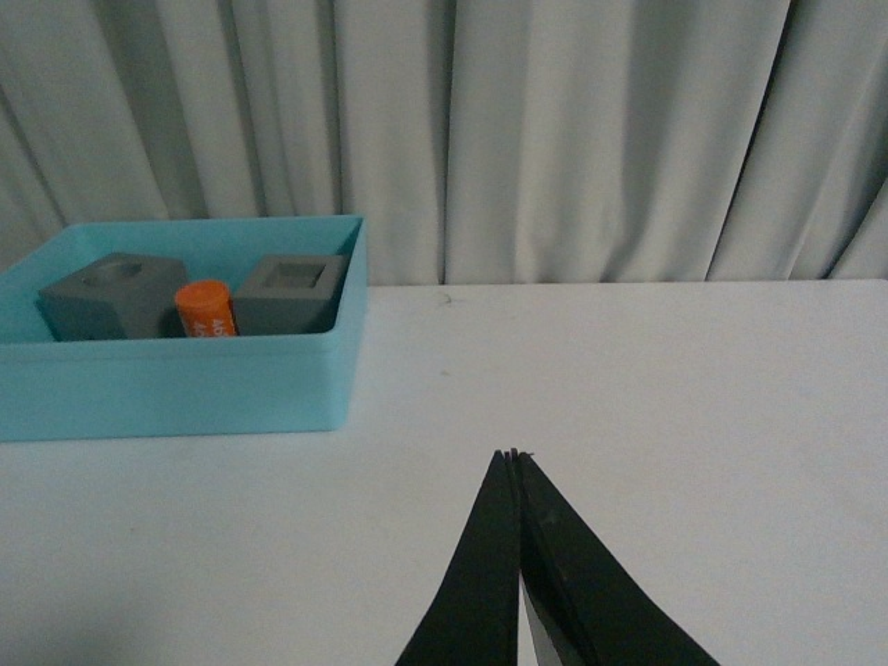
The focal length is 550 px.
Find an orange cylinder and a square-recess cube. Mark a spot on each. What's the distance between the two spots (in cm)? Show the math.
Orange cylinder: pixel (204, 299), depth ≈ 48.1 cm
Square-recess cube: pixel (287, 294), depth ≈ 49.0 cm
Offset in the image plane ≈ 7.1 cm
Depth offset = 49.0 − 48.1 = 0.9 cm
Distance = √(offset in the image plane² + depth offset²) = √(7.1² + 0.9²) = 7.2 cm
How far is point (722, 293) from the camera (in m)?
0.665
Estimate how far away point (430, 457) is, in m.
0.446
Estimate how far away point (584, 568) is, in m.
0.070
